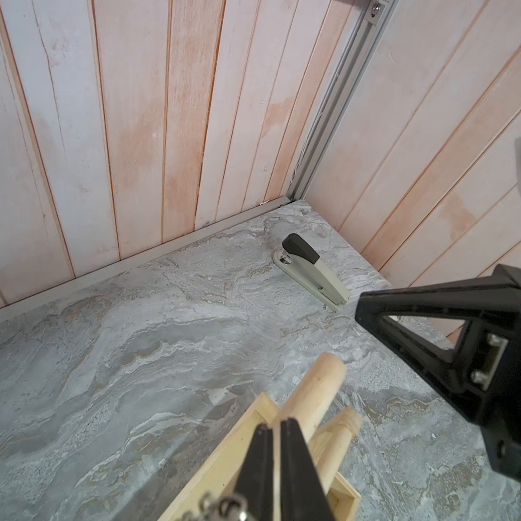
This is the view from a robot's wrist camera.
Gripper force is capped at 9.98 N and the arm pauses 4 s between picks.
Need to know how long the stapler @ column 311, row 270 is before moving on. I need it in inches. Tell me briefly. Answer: I'd guess 5.5 inches.
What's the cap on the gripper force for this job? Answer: 9.98 N
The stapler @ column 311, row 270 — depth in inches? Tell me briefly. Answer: It's 19.4 inches away.
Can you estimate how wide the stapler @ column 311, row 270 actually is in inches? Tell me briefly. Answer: Roughly 2.2 inches.
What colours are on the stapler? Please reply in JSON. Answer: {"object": "stapler", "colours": ["grey-green", "black"]}
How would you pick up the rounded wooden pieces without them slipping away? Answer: Grip across the width, gently but firmly.
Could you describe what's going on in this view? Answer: A grey marble-patterned surface sits in a corner between walls of pale, pinkish wooden boards. A stapler lies near the corner, and closer to the camera there is a light wooden box with rounded wooden pieces at it. Black gripper parts reach in from the bottom and the right.
